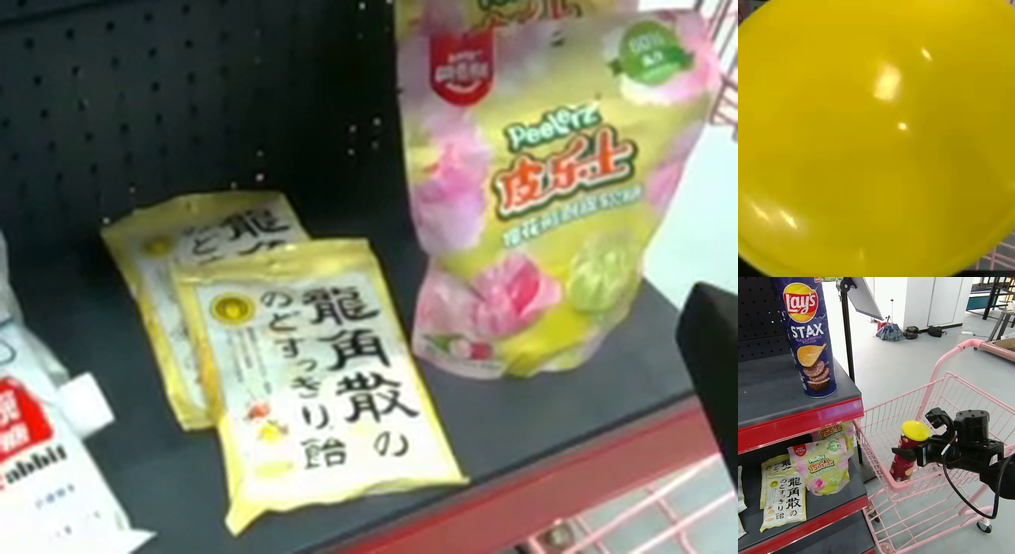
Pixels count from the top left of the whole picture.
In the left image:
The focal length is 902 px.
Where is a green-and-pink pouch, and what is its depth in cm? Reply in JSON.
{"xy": [537, 146], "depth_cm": 46.1}
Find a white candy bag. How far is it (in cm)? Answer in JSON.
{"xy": [21, 459], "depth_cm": 45.5}
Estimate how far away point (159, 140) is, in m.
0.60
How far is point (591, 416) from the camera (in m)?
0.53
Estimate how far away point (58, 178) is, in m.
0.59
